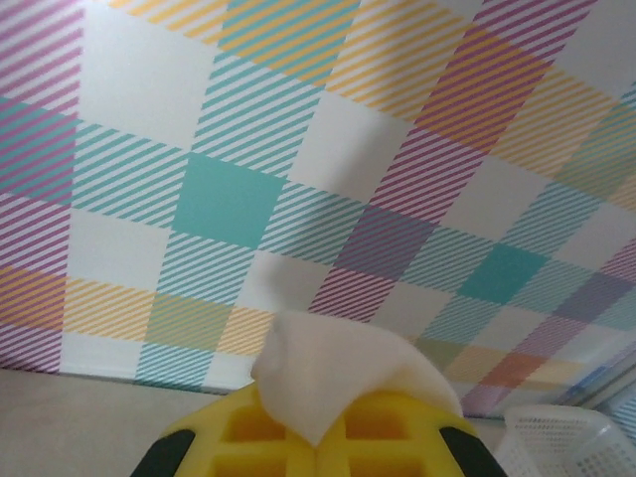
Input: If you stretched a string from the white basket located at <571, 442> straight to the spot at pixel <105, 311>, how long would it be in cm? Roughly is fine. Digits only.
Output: 78
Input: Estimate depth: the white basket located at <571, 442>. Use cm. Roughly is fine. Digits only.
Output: 68
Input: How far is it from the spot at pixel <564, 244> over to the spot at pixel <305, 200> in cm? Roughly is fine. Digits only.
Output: 33
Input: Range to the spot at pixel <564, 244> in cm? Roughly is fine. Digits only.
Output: 47
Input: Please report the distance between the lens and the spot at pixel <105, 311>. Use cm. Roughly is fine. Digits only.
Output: 43
